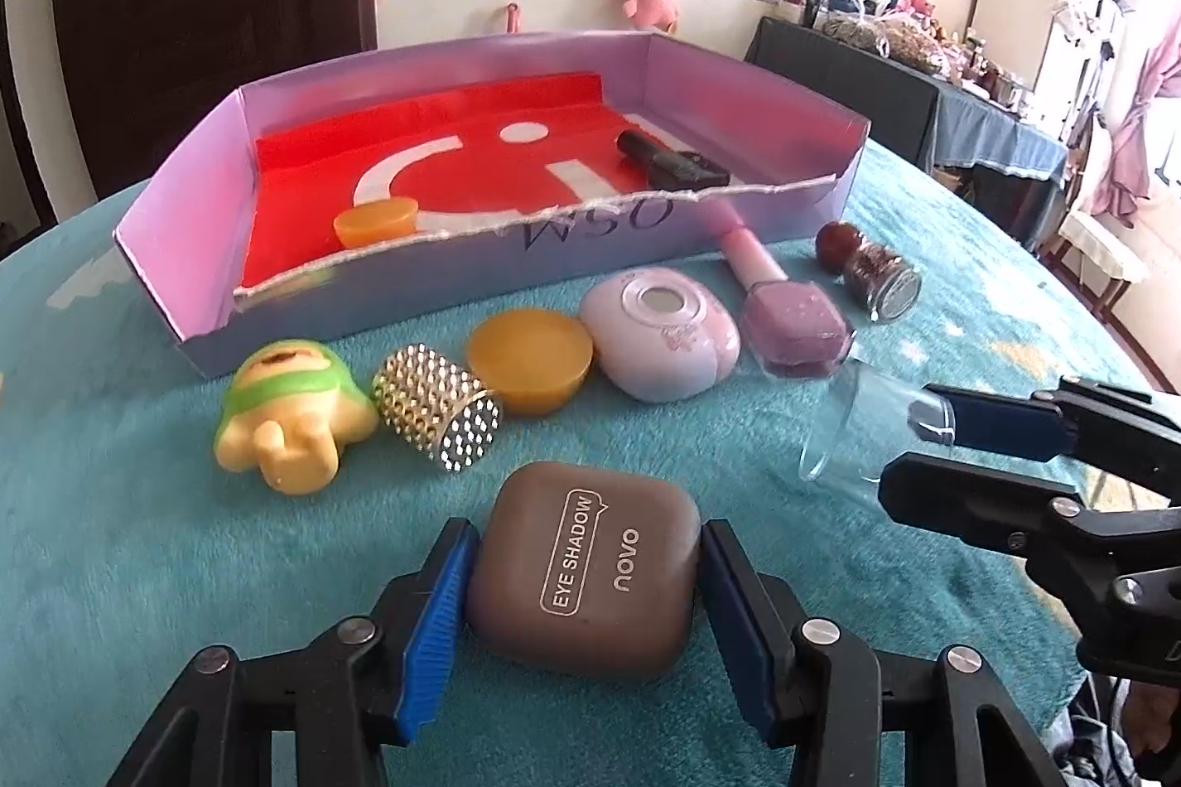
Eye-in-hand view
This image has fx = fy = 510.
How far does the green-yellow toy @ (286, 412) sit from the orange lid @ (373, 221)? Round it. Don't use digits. eleven centimetres
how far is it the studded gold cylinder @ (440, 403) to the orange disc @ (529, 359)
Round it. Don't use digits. three centimetres
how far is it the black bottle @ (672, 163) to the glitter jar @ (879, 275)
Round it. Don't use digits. twelve centimetres
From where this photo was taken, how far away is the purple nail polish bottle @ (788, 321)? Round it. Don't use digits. sixteen centimetres
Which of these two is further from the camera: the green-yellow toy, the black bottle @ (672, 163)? the black bottle
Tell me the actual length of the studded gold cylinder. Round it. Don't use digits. four centimetres
